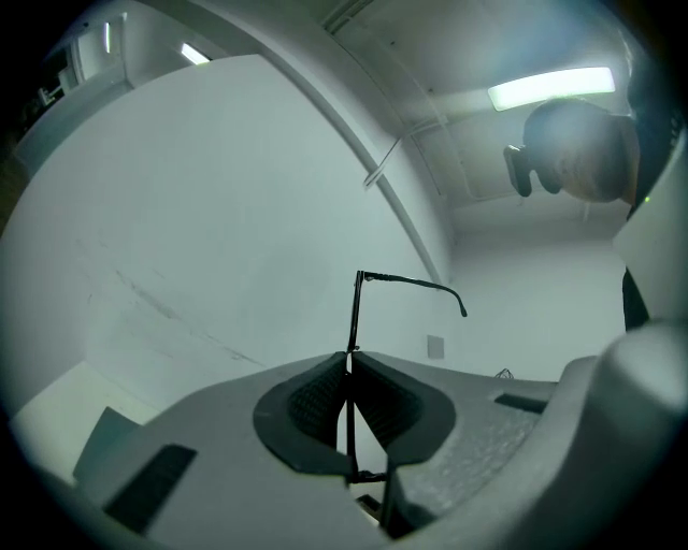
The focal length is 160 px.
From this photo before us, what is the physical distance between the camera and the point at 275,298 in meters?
0.498

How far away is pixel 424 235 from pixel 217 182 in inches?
51.35

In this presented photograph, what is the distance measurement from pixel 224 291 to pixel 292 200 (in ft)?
1.271

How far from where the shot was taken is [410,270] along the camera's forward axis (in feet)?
3.651

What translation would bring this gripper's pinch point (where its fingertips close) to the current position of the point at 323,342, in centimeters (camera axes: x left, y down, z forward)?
(9.5, 21.5, 49.3)

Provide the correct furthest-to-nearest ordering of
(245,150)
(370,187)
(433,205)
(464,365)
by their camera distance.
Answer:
(433,205)
(464,365)
(370,187)
(245,150)

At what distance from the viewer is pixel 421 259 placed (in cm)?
127.4

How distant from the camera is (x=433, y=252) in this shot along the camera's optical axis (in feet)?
4.354

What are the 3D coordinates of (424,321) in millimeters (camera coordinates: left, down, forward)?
(-646, 395, 1227)

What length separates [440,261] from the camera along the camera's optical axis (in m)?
1.440

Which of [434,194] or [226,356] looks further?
[434,194]

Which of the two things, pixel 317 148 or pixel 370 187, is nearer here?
pixel 317 148

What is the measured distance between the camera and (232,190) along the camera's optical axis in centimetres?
41.1

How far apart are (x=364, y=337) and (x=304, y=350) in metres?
0.320

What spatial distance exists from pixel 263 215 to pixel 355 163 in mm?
619

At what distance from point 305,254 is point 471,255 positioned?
1.980 m

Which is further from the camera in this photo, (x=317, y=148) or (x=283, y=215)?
(x=317, y=148)

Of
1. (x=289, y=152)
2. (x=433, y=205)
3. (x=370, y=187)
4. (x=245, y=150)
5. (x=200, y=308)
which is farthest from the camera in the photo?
(x=433, y=205)

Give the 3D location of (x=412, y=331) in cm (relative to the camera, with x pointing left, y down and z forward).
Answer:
(-48.1, 41.6, 108.3)

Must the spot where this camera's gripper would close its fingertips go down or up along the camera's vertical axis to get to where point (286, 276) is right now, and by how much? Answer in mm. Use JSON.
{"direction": "up", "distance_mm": 44}

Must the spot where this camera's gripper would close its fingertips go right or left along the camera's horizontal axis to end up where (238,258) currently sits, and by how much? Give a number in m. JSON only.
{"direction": "left", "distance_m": 0.322}

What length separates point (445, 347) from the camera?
1247 millimetres

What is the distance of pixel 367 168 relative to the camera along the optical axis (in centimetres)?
86.1

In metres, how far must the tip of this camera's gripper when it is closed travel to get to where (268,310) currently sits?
0.450

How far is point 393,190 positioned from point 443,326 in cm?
131.9

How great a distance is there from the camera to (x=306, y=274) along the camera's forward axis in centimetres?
57.8

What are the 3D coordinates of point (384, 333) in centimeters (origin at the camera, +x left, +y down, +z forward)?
(-21.7, 33.4, 86.1)
